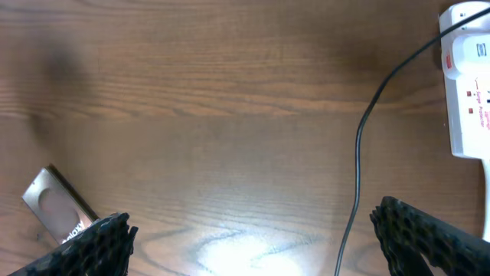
Q1. Left or right of the claw is the white adapter seen at x=465, y=44?
[A] left
[B] right
A1. B

Q2. vertical offset, wrist-cam image, gripper line to the white adapter seen at x=465, y=44
[A] 49 mm down
[B] 49 mm up
A2. B

Q3. In gripper-forward terms, how far away is the white adapter seen at x=465, y=44 from the tips?
[A] 125 mm
[B] 245 mm
[C] 33 mm
[D] 64 mm
A3. B

